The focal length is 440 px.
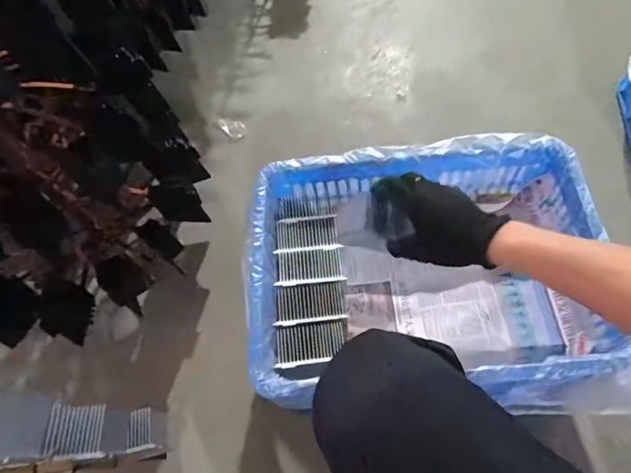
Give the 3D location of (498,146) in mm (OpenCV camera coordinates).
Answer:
(277, -136, 648)

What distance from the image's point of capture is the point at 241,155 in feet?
3.49

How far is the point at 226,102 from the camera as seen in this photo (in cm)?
108.9

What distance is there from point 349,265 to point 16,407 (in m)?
0.66

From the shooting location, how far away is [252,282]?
0.61 metres

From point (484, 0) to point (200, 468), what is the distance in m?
1.39

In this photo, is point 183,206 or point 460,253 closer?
point 460,253

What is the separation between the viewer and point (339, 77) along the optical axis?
1099 mm

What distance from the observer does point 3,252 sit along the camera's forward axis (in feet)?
2.44

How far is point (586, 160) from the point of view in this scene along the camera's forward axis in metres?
0.94

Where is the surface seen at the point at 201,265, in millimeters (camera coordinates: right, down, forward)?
(-233, 60, 917)

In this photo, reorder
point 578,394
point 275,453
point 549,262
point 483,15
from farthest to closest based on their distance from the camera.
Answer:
point 483,15
point 275,453
point 578,394
point 549,262

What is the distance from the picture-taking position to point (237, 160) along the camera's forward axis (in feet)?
3.49

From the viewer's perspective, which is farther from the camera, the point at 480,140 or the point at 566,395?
the point at 480,140

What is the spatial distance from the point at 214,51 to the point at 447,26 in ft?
2.25

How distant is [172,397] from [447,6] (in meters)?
1.28

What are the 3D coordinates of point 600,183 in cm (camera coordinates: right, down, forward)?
(63.4, -11.8, 93.3)

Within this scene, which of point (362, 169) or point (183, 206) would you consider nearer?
point (362, 169)

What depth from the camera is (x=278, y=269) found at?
0.68 m

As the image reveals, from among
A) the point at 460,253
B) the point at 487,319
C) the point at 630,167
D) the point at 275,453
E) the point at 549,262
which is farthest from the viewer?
the point at 630,167

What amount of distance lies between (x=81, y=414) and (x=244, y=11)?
116.1 centimetres

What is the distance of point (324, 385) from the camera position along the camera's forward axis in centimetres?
37.7

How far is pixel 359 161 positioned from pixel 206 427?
538 millimetres
